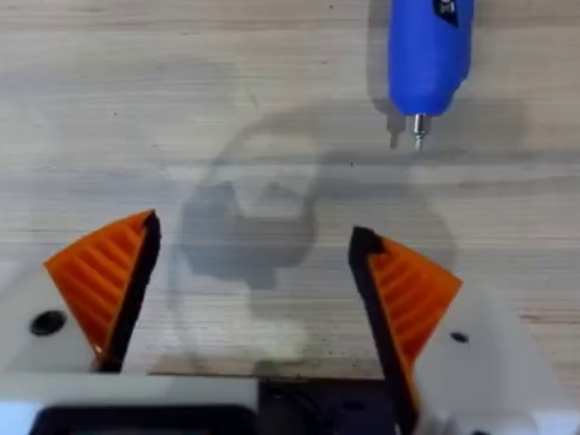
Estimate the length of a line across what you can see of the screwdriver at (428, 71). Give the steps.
True span ~ 4.5 cm
Edges: (388, 71), (469, 71)
Apparent span = 469 - 388 = 81 px
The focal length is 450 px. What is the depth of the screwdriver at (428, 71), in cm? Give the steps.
Depth = focal length * true span / apparent span = 450 * 4.5 / 81 = 25.0 cm
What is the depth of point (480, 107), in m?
0.294
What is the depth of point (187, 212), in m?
0.314
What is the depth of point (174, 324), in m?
0.326
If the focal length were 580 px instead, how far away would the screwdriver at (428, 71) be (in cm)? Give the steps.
Depth = focal length * true span / apparent span = 580 * 4.5 / 81 = 32.2 cm
